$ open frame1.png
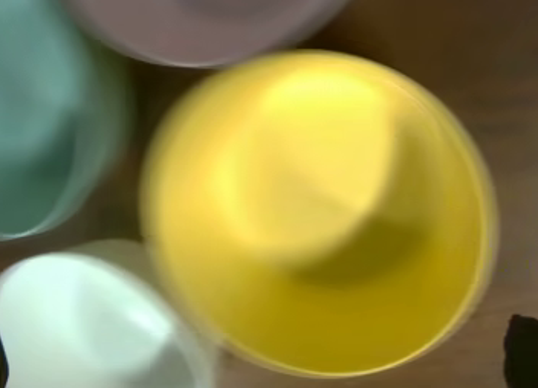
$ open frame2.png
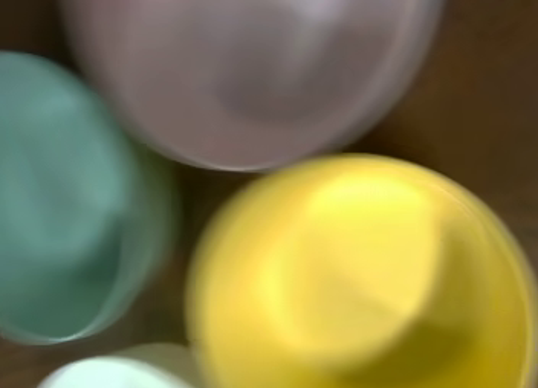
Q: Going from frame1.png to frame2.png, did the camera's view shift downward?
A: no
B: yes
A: A
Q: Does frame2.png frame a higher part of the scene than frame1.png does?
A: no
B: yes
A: B
